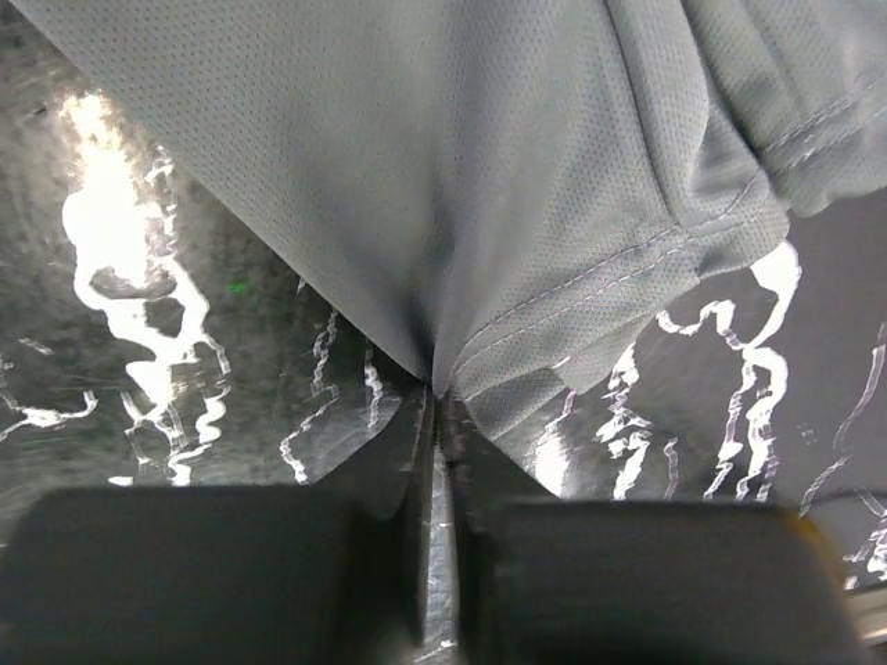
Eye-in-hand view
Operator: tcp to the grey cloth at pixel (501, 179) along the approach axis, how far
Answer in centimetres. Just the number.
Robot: 2.5
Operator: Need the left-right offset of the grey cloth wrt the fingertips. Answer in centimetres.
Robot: 1.4 to the right
